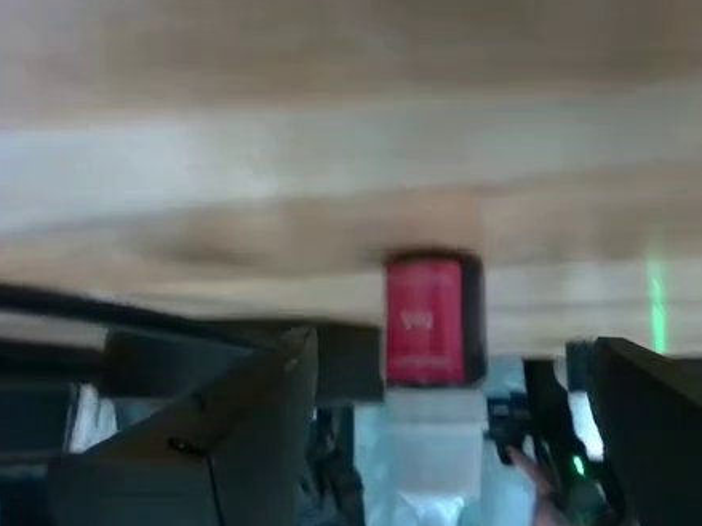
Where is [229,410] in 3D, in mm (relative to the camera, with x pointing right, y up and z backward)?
(-15, -19, -69)

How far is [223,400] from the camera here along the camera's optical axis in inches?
2.84

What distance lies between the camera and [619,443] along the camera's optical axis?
0.087 meters

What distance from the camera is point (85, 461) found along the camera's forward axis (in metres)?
0.039

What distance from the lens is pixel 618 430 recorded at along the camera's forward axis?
0.088m

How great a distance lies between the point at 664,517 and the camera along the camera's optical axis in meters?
0.075

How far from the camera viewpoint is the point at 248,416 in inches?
2.67

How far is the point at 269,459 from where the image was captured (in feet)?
0.249

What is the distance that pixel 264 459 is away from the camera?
74mm

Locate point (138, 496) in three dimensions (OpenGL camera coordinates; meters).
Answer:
(-0.017, -0.019, -0.045)

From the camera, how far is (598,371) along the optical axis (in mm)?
95
